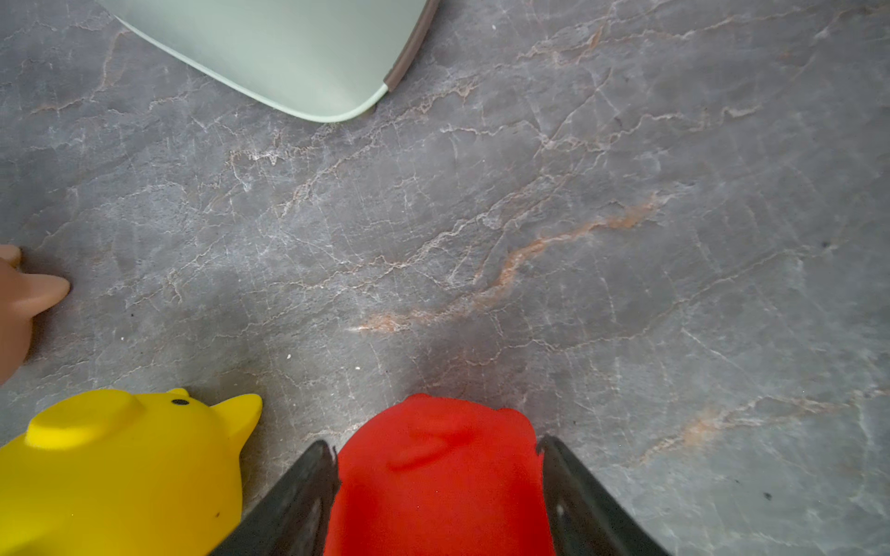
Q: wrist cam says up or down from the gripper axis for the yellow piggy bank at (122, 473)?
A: Head down to aim at the yellow piggy bank at (122, 473).
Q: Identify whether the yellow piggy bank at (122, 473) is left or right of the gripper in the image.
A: Left, I think.
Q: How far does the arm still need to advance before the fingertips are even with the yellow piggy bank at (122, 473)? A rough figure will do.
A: Estimated 16 millimeters.
